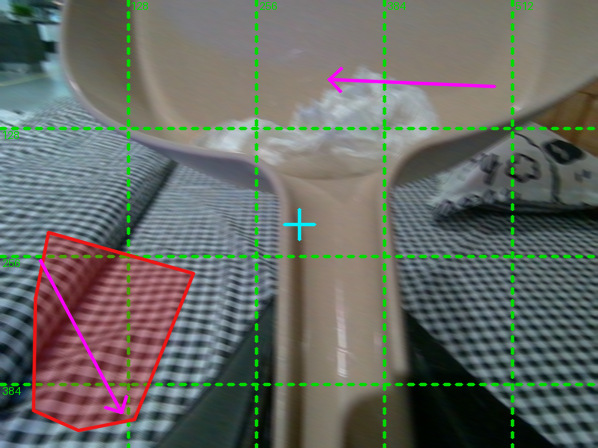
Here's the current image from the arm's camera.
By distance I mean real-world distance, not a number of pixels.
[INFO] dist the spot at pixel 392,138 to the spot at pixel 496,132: 45 millimetres
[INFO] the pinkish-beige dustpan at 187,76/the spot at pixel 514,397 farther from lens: the spot at pixel 514,397
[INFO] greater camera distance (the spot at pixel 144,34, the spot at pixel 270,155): the spot at pixel 144,34
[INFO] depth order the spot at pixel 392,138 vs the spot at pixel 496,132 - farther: the spot at pixel 392,138
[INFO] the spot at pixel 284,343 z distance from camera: 74 millimetres
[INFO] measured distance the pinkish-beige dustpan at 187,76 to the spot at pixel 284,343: 163 millimetres
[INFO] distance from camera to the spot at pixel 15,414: 377 millimetres
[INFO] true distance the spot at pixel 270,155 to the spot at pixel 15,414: 426 millimetres
